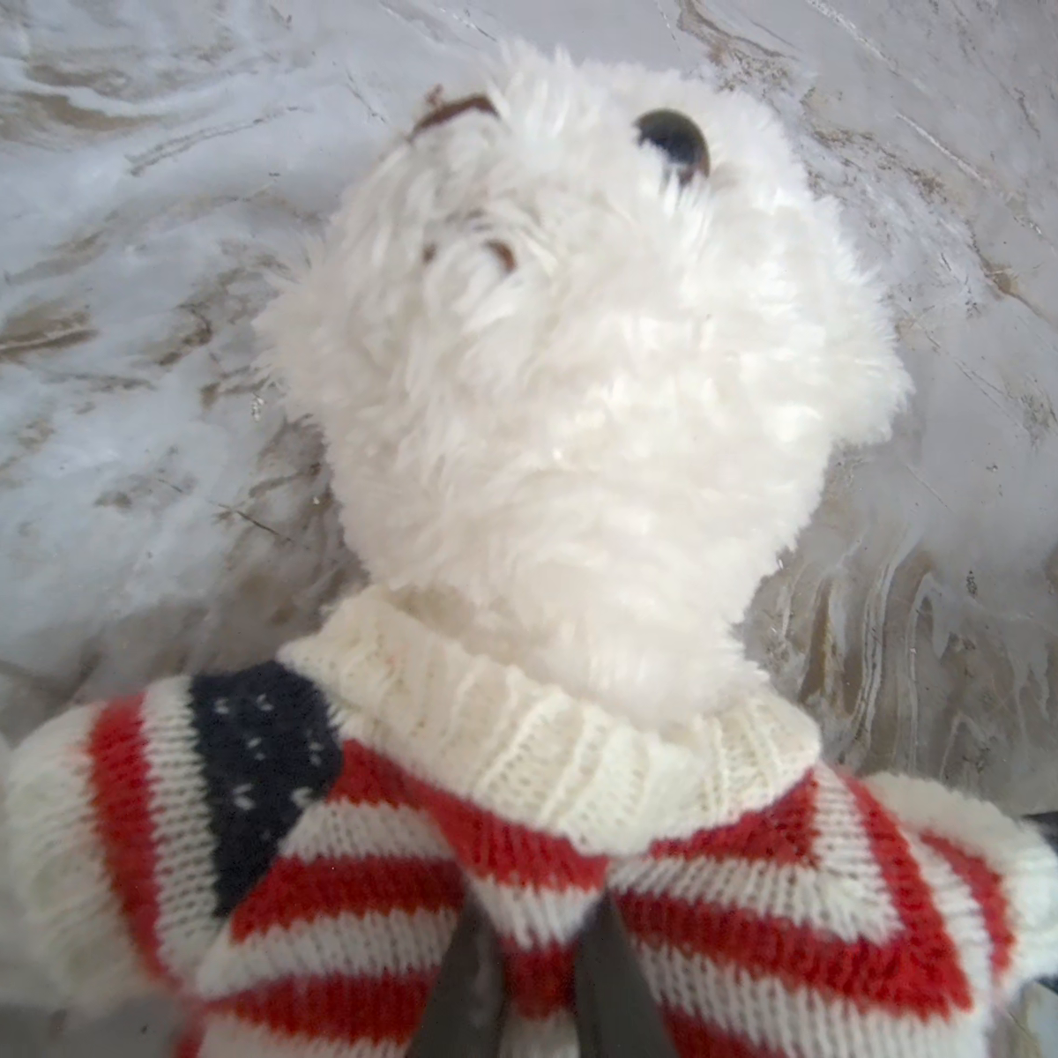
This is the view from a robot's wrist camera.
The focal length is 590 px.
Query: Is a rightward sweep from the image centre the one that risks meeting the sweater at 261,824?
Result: no
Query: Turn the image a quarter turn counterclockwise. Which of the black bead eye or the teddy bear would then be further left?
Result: the black bead eye
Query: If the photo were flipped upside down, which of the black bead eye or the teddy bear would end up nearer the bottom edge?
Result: the black bead eye
